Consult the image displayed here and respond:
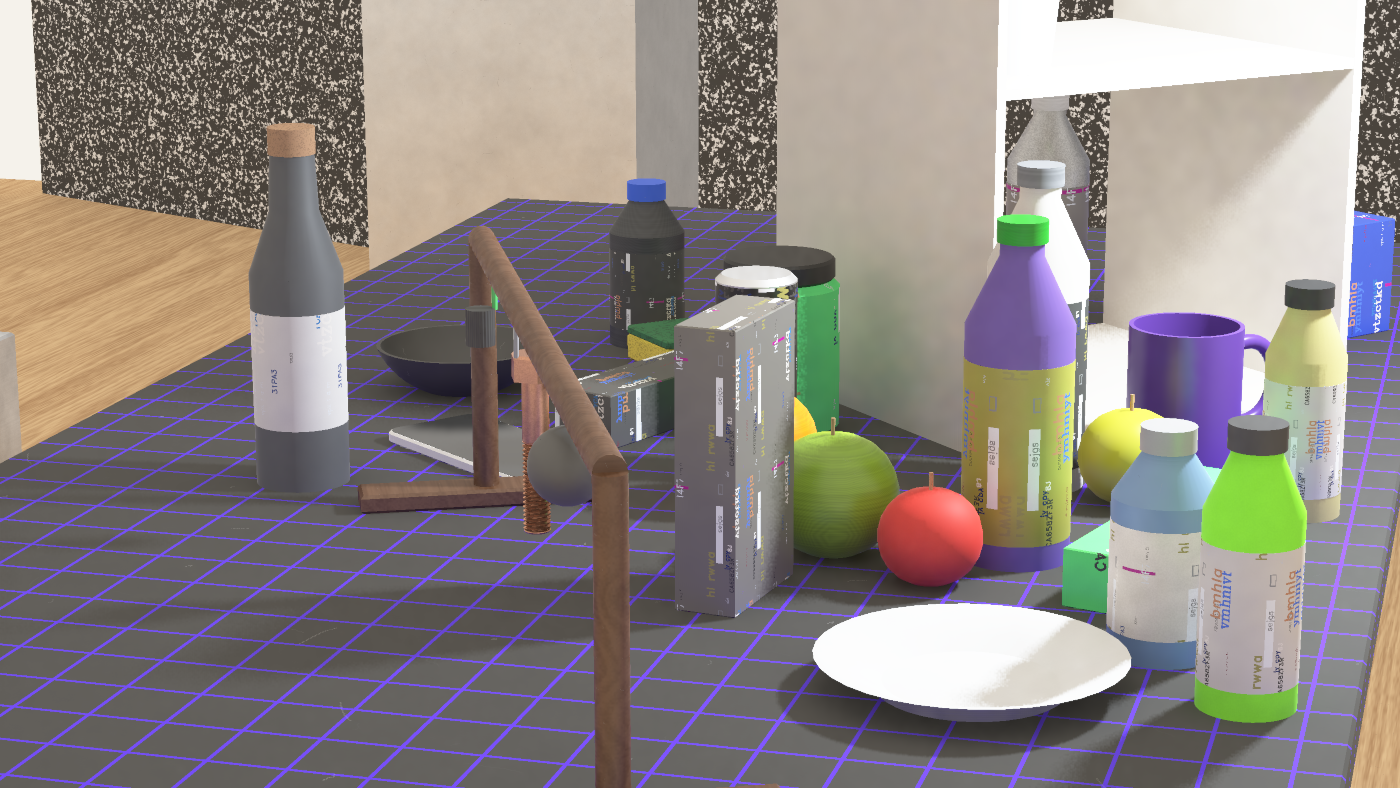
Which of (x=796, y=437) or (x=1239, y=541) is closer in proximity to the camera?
(x=1239, y=541)

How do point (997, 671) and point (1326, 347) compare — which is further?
point (1326, 347)

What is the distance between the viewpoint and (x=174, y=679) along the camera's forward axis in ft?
4.972

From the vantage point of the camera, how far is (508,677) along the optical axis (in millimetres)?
1518

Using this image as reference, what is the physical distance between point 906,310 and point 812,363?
0.079 m

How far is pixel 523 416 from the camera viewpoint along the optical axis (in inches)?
64.56

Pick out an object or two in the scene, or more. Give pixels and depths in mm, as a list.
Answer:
- cap (480, 326): 1724 mm

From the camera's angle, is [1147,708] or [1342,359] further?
[1342,359]

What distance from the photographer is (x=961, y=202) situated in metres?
1.907

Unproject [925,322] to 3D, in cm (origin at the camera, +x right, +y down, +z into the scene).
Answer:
(15.2, -4.8, 196.2)

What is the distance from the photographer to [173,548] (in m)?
1.738

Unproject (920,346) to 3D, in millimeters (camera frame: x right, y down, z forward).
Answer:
(150, -32, 1971)

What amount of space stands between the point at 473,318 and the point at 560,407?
1.161ft

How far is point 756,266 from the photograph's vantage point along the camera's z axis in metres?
1.880

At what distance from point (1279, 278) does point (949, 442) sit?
1.025 feet

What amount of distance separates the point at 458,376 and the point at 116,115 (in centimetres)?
487.8

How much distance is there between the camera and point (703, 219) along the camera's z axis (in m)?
2.749

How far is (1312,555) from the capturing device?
1720mm
